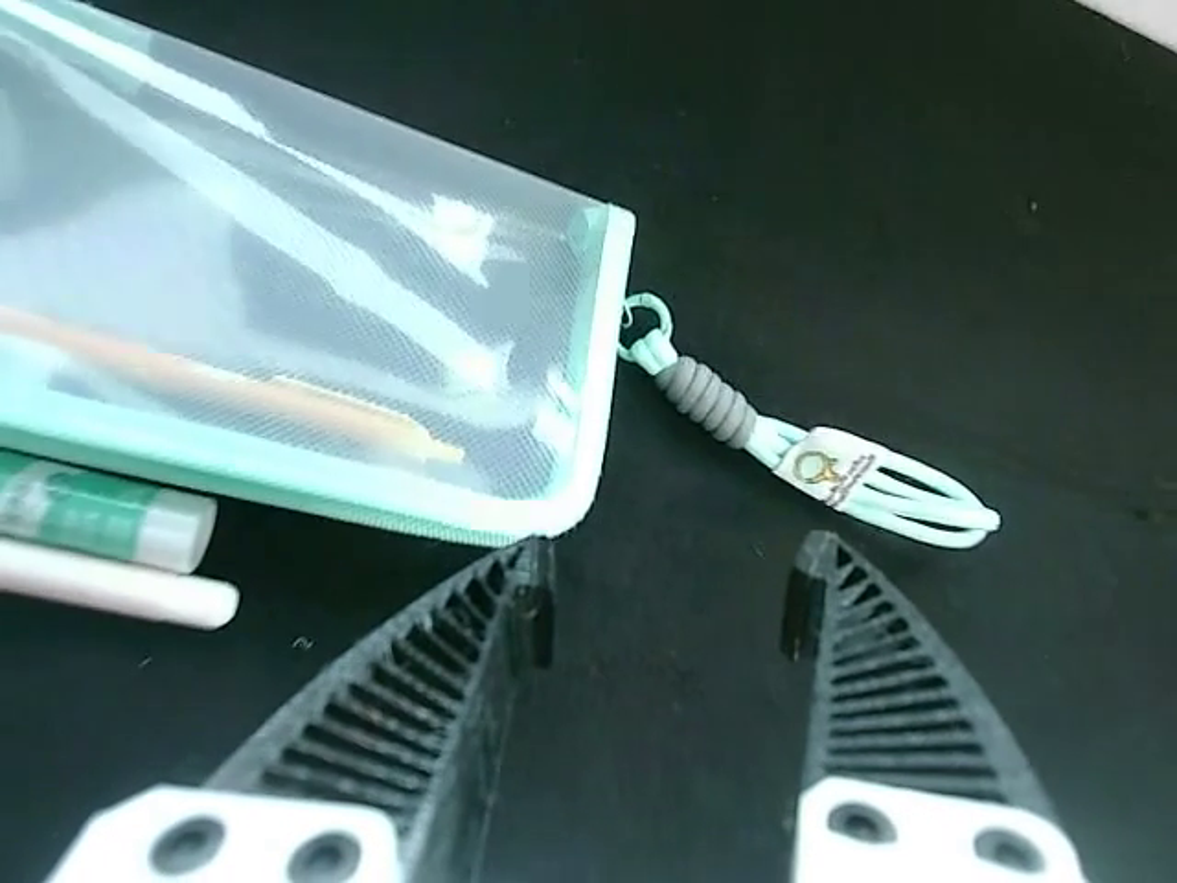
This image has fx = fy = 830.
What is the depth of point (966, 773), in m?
0.09
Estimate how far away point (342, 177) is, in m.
0.28
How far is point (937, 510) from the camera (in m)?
0.29
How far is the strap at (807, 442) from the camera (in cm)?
29.4
